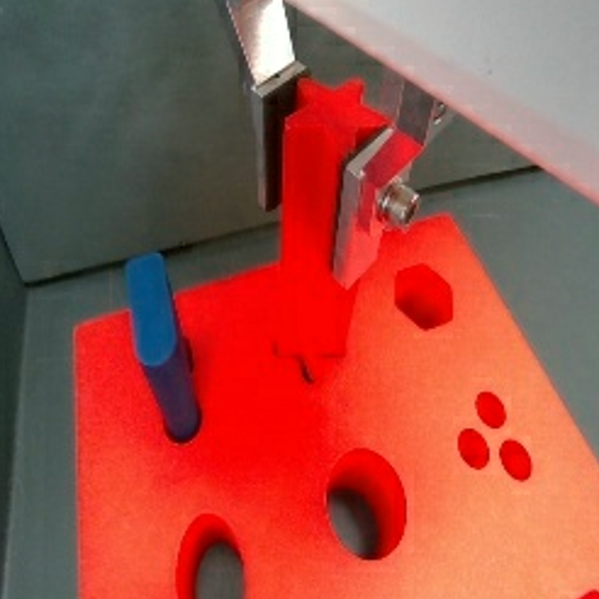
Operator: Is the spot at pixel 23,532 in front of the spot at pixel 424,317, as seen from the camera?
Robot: yep
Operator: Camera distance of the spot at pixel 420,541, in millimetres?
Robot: 162mm
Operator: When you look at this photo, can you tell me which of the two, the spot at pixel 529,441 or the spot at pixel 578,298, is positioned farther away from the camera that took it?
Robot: the spot at pixel 578,298
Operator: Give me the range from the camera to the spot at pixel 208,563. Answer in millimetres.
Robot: 192mm
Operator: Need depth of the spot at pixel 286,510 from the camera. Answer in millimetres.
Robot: 163mm
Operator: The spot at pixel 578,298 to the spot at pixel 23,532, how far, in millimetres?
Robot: 384mm
